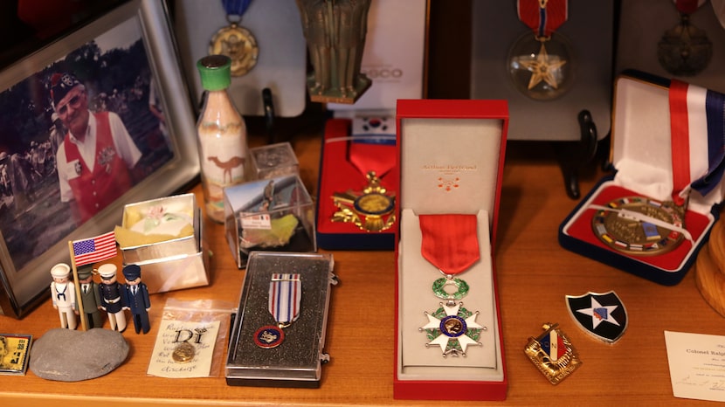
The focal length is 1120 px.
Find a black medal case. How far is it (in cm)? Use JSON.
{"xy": [296, 335], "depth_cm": 69.3}
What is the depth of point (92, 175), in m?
0.753
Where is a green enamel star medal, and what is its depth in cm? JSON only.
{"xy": [450, 287], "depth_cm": 70.2}
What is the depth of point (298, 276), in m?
0.732
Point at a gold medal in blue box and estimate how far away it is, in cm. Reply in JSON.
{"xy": [375, 193], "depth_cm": 78.6}
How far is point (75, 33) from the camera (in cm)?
72.5
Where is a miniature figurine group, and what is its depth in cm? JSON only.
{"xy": [100, 297], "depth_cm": 69.4}
